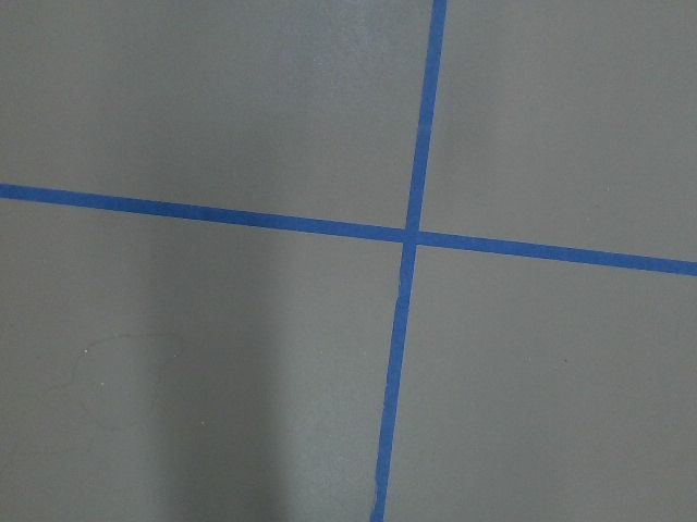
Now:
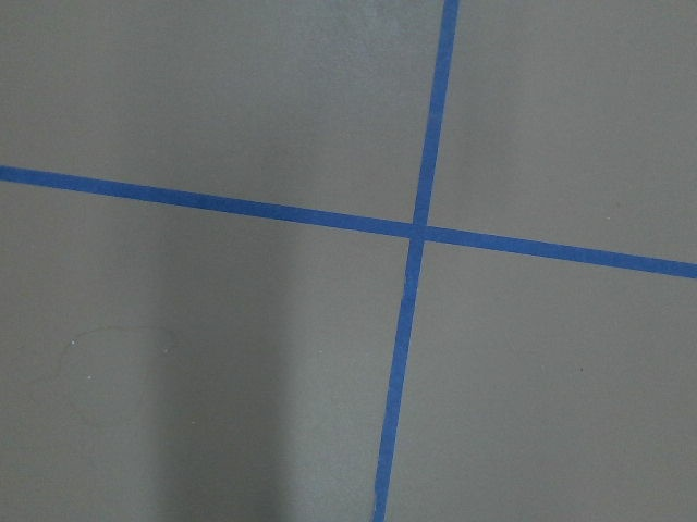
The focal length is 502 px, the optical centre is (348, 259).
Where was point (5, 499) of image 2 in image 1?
[25, 501]
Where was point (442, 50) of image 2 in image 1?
[429, 65]
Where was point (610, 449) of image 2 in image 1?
[594, 435]
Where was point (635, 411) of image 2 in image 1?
[616, 399]
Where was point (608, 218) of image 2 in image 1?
[587, 219]
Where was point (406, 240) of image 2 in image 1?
[399, 245]
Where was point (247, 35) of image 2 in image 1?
[244, 54]
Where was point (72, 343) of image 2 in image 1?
[85, 350]
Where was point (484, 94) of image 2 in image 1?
[469, 105]
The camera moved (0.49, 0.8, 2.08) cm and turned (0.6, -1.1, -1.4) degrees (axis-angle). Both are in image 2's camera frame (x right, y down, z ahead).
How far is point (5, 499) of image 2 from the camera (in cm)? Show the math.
Same point in image 1: (25, 501)
Lens distortion: small
Corrected for the turn = (25, 501) rotated by (-0.6, 1.1, 1.4) degrees = (31, 497)
Shift in x = 31 - 5 = 26 px
Pixels from centre = 31 - 348 = -317 px
Depth = (focal length * move right - pixels from centre * move ahead) / shift = (502 * 0.49 - (-317) * 2.08) / 26 = (245.98 - (-659.36)) / 26 = 905.34 / 26 = 34.8 cm
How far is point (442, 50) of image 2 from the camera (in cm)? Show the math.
Same point in image 1: (429, 65)
Lens distortion: small
Corrected for the turn = (429, 65) rotated by (-0.6, 1.1, 1.4) degrees = (443, 73)
Shift in y = 73 - 50 = 23 px
Pixels from centre = 73 - 259 = -186 px
Depth = (focal length * move down - pixels from centre * move ahead) / shift = (502 * 0.8 - (-186) * 2.08) / 23 = (401.6 - (-386.88)) / 23 = 788.48 / 23 = 34.3 cm
